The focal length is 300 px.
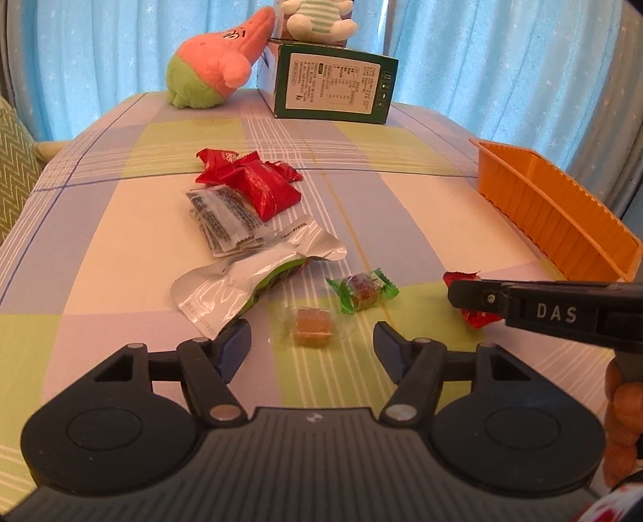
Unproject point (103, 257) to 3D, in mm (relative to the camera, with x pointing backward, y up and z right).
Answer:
(-189, -3, -161)

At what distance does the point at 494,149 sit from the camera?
1.132 feet

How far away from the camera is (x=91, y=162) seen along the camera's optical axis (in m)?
0.284

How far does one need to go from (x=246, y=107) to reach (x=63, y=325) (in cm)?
44.7

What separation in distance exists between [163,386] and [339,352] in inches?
3.92

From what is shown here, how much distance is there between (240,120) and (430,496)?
467mm

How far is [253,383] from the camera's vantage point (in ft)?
0.476

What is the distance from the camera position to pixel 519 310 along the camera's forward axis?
0.346 feet

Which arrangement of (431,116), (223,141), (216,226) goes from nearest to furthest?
(216,226) → (223,141) → (431,116)

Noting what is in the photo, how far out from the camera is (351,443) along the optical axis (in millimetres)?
51

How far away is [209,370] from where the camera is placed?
0.251 feet

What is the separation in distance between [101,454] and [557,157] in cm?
118.1

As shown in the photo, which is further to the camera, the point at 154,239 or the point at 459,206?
the point at 459,206

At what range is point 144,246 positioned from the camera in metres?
0.204

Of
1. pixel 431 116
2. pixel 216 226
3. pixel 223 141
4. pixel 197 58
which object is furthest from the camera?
pixel 431 116

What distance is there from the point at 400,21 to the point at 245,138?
1.853 feet

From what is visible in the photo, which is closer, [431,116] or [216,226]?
[216,226]

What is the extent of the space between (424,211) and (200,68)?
1.313ft

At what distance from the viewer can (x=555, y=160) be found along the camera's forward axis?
2.448ft

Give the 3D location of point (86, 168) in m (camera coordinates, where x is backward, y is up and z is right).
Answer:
(-0.273, 0.102, -0.271)

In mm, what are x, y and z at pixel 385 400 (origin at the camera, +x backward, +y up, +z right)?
(-146, -80, 39)

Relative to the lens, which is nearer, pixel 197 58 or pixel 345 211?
pixel 345 211

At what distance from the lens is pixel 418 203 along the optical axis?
12.01 inches
